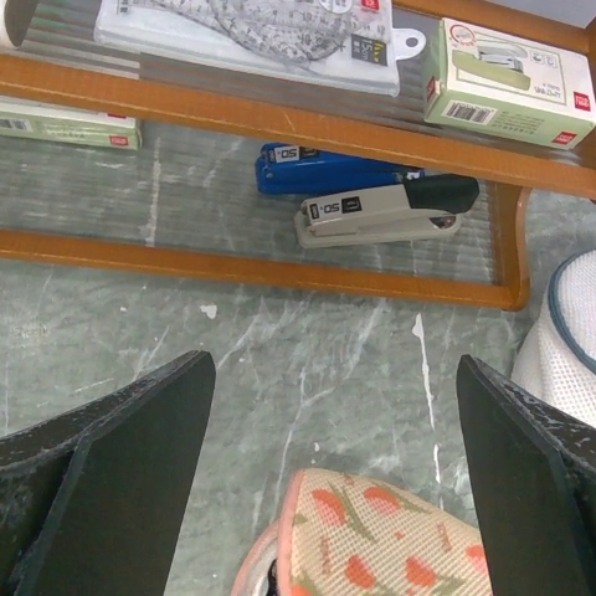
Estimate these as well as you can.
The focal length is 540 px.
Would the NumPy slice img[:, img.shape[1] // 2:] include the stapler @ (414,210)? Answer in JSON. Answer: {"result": "yes"}
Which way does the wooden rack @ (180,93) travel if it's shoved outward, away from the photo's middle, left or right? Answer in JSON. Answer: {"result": "left"}
